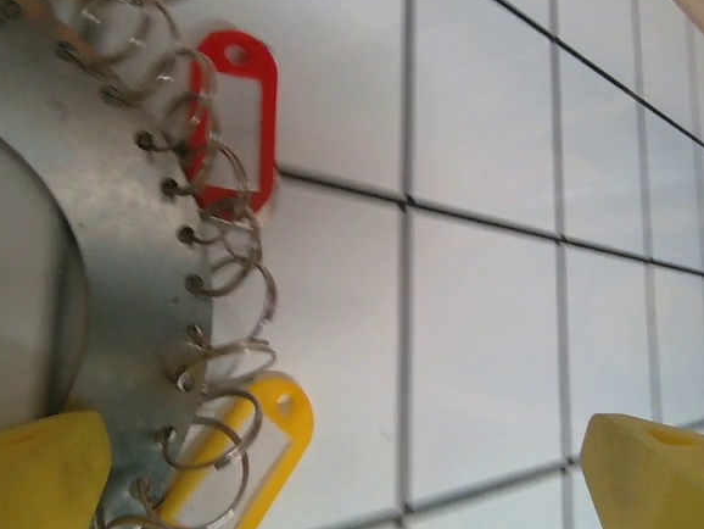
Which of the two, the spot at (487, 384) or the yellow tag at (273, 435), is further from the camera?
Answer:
spot at (487, 384)
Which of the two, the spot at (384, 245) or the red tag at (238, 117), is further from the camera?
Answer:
spot at (384, 245)
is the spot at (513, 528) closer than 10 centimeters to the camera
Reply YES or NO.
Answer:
NO.
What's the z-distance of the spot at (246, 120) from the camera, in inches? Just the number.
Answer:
5.0
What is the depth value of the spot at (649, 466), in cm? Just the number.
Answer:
7.7
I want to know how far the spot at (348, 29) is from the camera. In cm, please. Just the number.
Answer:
15.3
